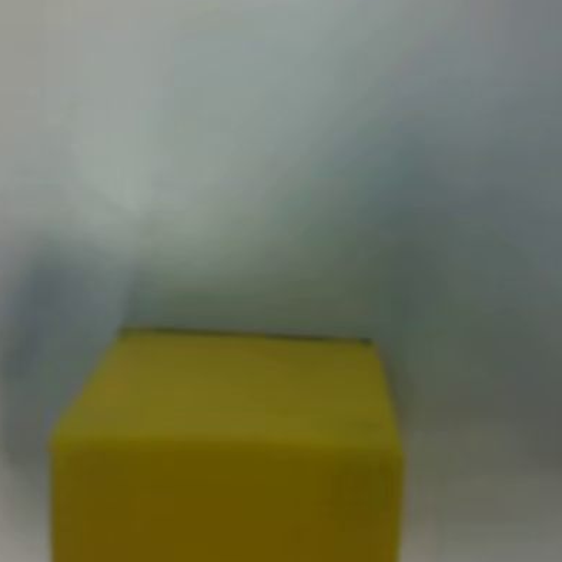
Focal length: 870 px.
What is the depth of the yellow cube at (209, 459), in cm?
9.0
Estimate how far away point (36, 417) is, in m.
0.14
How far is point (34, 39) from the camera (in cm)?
12.7
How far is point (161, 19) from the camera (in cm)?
12.6
